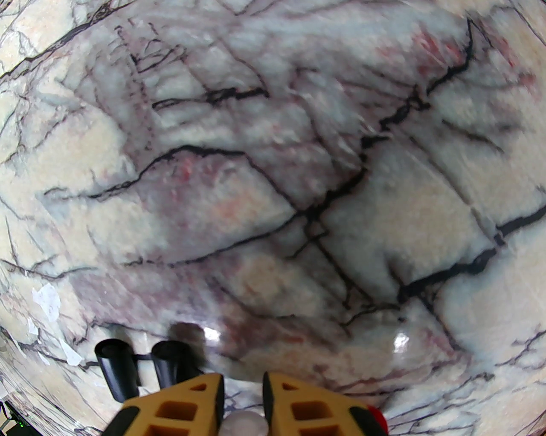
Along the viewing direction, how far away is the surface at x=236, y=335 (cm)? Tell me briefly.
The camera is separated from the surface at x=236, y=335 by 9.2 cm.
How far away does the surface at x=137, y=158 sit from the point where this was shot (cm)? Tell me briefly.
Relative to the camera, the surface at x=137, y=158 sits at a depth of 9.0 cm.
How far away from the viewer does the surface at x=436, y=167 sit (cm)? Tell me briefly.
The surface at x=436, y=167 sits 6.4 cm from the camera.
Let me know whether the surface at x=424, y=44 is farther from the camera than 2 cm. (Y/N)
Y
